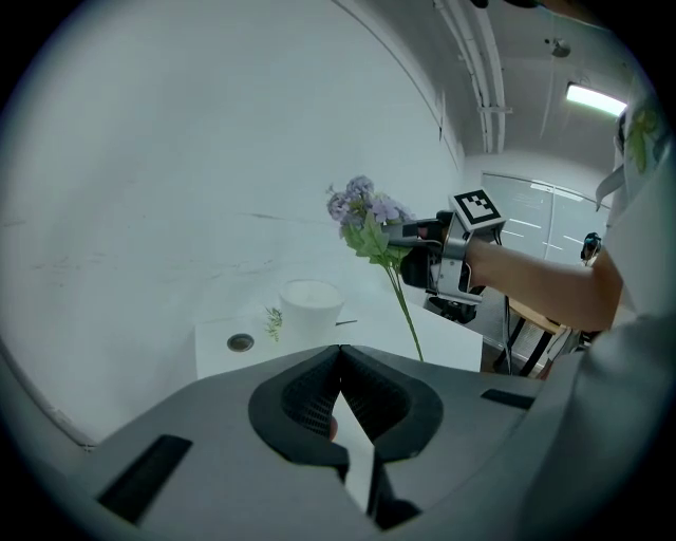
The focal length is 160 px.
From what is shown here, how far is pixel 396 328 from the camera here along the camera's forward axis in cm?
57.9

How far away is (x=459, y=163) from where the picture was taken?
1.884 metres

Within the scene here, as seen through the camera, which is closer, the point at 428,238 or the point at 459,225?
the point at 459,225

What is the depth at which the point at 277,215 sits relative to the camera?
1.511ft

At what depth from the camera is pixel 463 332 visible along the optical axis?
0.599m

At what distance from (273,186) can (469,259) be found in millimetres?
498

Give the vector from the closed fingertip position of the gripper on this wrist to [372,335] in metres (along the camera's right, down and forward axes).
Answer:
(0.111, 0.172, 0.410)

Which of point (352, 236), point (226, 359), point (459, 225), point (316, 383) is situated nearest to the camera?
point (316, 383)

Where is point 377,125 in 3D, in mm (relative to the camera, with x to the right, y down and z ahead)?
(192, -697, 599)

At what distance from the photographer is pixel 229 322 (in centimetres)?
42.8

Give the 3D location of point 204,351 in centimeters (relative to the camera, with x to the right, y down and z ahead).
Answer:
(-34.3, 21.0, 31.3)

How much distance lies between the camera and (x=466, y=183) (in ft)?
7.235

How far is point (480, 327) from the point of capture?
205.7 cm

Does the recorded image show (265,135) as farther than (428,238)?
Yes

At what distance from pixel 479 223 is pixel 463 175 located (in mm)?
3262

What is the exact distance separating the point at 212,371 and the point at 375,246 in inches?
17.48

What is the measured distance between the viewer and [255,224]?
1.397ft

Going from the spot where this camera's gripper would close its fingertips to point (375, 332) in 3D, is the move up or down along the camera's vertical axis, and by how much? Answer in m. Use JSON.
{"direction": "down", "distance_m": 0.169}

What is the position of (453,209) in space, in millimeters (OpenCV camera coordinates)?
(157, -82, 181)

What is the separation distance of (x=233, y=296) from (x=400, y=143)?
1.115 m

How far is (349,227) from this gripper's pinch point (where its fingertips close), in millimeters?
179

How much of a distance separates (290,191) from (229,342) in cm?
48.1

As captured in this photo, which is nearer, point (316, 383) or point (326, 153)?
point (316, 383)

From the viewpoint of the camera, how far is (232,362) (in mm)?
321

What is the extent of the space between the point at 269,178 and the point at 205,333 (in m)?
0.489

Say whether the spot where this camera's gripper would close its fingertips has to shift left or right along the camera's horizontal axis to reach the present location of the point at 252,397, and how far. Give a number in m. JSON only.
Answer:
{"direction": "left", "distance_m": 0.041}

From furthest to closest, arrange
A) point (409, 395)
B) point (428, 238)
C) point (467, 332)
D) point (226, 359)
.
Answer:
point (467, 332)
point (226, 359)
point (428, 238)
point (409, 395)
